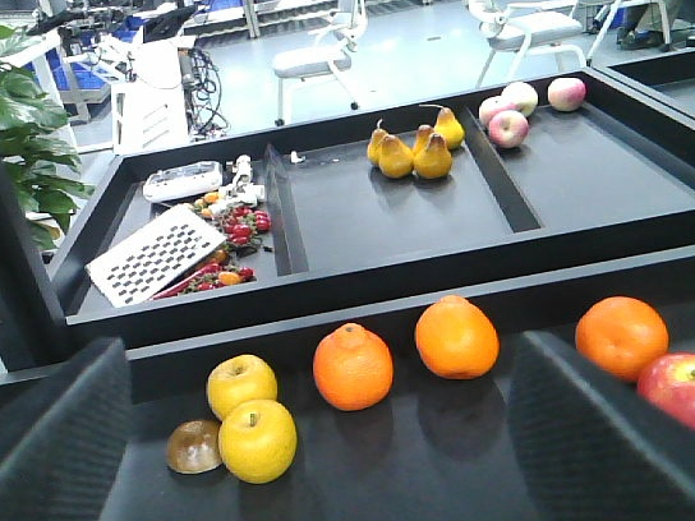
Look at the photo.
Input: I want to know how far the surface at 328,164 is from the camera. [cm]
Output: Maybe 141.1 centimeters.
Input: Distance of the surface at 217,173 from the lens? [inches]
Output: Around 52.6 inches.
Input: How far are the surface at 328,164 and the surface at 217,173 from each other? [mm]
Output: About 249 millimeters, straight-line.
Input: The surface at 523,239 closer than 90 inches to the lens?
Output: Yes.
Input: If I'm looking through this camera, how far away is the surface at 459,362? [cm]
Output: 72.2 centimeters from the camera.
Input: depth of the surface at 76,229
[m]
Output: Roughly 1.146 meters.
